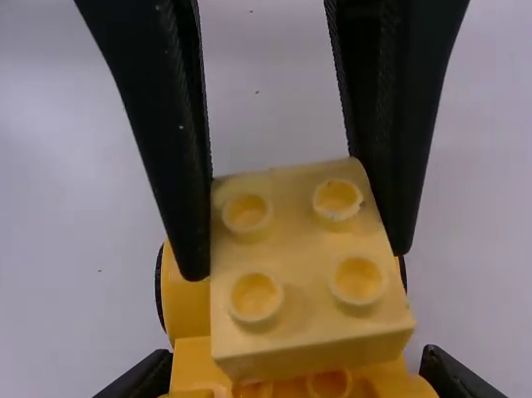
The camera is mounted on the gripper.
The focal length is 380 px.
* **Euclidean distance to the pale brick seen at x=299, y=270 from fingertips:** 4 cm
